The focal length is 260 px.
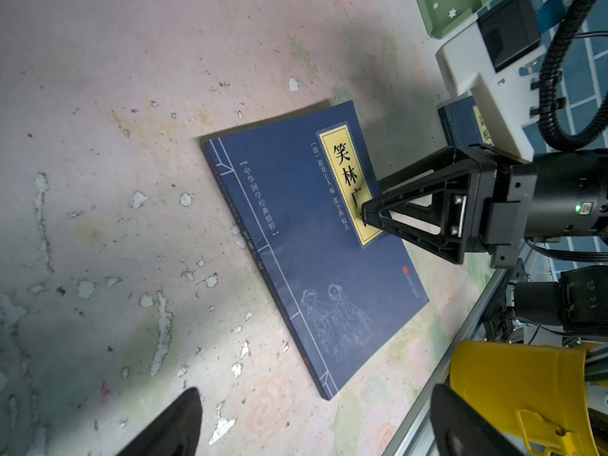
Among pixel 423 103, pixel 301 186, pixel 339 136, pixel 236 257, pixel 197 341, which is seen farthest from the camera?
pixel 423 103

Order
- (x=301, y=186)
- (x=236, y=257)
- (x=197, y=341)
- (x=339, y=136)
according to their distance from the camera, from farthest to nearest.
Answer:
(x=339, y=136) > (x=301, y=186) > (x=236, y=257) > (x=197, y=341)

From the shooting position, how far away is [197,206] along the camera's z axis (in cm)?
16.0

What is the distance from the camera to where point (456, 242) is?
0.532 feet

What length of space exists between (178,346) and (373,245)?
0.156 m

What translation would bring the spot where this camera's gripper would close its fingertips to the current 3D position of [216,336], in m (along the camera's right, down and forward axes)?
(-0.056, 0.003, 0.063)

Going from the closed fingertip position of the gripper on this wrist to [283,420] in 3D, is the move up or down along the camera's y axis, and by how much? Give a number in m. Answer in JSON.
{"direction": "down", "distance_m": 0.065}

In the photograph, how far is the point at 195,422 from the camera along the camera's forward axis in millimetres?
83

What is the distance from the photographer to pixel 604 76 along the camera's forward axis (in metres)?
0.468

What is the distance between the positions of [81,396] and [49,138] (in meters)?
0.113

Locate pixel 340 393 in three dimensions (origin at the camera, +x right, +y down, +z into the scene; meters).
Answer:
(0.030, 0.125, 0.197)

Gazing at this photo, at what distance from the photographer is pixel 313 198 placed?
19.2 centimetres

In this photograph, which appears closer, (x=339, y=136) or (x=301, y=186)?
(x=301, y=186)

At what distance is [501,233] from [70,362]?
0.233 metres

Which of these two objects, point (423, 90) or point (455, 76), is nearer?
point (455, 76)

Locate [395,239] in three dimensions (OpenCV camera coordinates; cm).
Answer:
(8.3, 1.2, 22.9)

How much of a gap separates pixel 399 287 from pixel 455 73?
154mm

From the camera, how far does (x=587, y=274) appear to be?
325mm

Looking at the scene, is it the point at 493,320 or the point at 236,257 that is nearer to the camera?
the point at 236,257

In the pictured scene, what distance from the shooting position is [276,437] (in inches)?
6.37

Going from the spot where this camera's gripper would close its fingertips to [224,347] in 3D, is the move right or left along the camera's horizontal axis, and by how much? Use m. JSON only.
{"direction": "left", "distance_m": 0.052}

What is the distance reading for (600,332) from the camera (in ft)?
0.937

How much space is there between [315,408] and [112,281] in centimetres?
15.4

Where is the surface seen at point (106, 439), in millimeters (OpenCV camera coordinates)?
(-93, 93, 118)

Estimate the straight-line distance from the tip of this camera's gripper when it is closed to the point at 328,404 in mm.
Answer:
122

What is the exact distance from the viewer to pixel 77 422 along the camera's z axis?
0.114m

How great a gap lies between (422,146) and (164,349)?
333 millimetres
